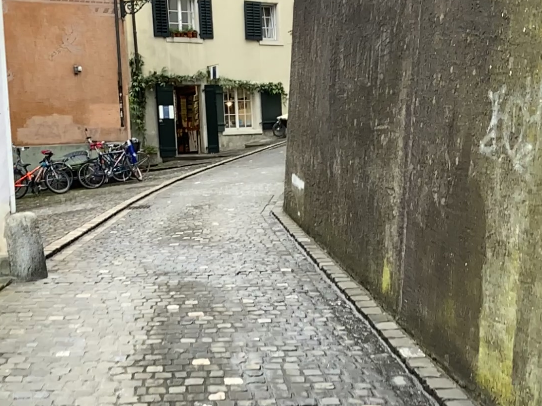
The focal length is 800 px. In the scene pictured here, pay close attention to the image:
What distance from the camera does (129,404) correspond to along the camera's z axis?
3.79 m

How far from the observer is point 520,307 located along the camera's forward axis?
3249mm

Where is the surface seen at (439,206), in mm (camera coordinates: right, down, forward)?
(875, 21, 4257)

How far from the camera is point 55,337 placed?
4869 millimetres

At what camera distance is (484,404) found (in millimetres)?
3622

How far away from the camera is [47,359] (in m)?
4.44

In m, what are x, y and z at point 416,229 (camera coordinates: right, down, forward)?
(0.83, 0.15, 4.62)

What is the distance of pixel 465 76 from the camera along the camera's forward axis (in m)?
3.99

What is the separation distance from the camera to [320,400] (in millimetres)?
3850

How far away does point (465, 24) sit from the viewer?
13.2ft

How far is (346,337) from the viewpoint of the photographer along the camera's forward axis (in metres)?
4.85
